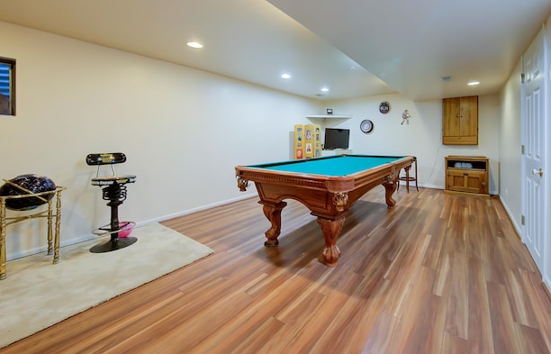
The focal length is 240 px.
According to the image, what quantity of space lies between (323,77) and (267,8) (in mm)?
2662

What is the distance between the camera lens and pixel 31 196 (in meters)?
2.25

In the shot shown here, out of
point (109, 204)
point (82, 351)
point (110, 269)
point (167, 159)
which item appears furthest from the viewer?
point (167, 159)

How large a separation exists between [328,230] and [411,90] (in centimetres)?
397

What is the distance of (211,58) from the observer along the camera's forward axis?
359 centimetres

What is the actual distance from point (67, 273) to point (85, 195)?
113 cm

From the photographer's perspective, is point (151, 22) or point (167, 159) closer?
point (151, 22)

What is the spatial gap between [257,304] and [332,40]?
2.50 m

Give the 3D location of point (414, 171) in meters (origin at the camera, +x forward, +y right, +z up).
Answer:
(6.37, 3.59, 0.14)

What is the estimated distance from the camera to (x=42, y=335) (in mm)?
1539

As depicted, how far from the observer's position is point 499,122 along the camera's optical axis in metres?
5.14

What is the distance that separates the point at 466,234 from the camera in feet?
10.1

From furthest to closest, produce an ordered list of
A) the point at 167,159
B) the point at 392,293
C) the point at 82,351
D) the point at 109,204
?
the point at 167,159, the point at 109,204, the point at 392,293, the point at 82,351

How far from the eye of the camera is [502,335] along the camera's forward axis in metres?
1.49

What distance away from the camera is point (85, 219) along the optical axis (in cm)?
307

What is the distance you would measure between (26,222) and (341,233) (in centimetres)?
362

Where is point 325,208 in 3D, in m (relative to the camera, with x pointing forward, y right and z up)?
(2.30, 0.47, -0.30)

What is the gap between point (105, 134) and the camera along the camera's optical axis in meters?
3.20

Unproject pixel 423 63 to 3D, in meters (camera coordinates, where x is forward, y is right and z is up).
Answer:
(3.22, 1.93, 1.48)

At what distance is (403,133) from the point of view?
633cm

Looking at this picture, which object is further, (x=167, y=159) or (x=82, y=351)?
(x=167, y=159)

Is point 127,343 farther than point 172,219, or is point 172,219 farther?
point 172,219

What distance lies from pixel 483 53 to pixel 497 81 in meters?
1.89
